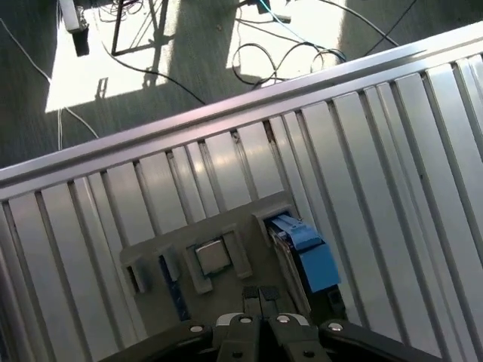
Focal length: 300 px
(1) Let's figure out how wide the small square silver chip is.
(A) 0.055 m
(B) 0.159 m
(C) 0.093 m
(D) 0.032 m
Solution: D
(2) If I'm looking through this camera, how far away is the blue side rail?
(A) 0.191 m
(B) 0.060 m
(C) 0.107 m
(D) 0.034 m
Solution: A
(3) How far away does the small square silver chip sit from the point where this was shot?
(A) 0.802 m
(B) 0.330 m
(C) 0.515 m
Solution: B
